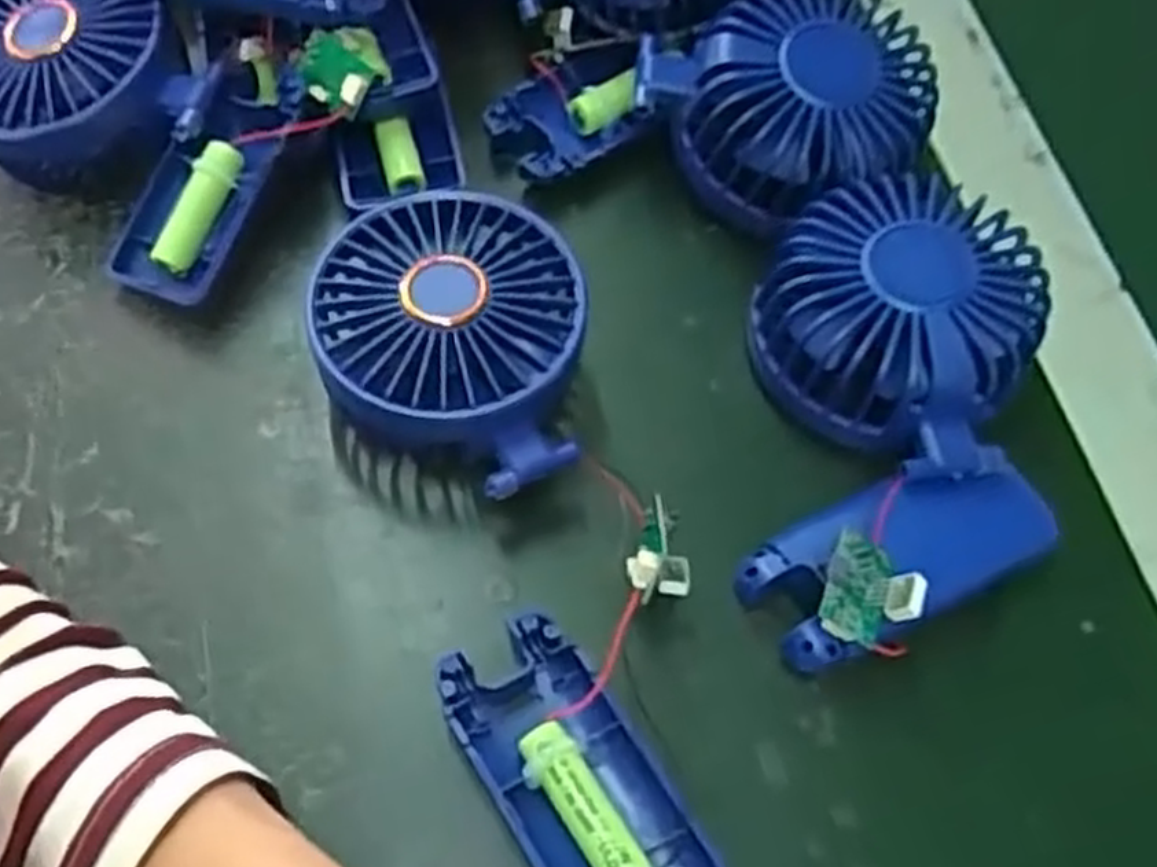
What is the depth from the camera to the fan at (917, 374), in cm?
33.6
